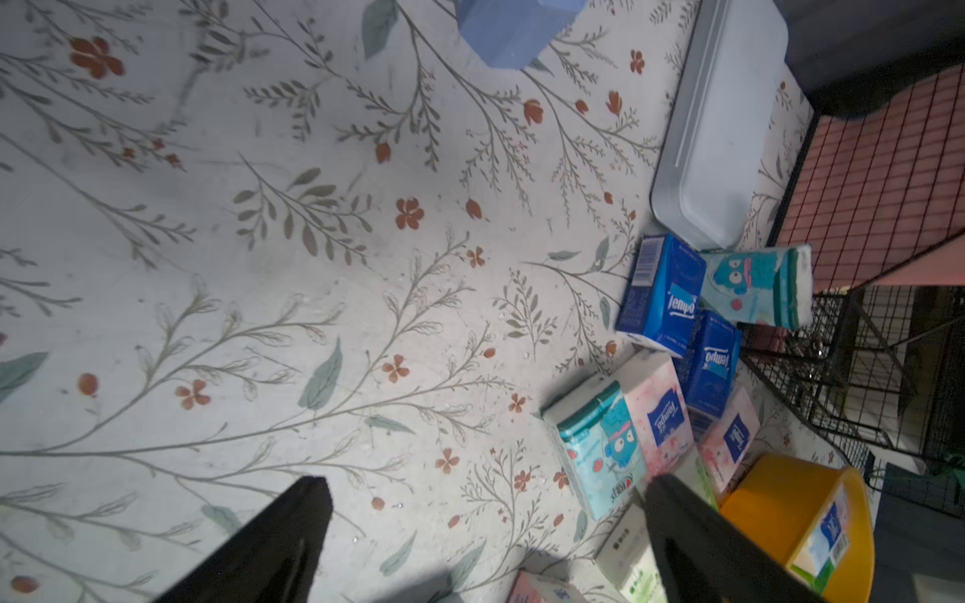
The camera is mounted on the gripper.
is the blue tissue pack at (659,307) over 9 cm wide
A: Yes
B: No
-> B
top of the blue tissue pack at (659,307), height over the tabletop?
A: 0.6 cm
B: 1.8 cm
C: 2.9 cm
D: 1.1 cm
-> C
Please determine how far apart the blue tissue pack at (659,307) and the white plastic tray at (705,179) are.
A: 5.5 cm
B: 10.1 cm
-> B
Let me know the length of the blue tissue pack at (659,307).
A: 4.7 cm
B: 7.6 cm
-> B
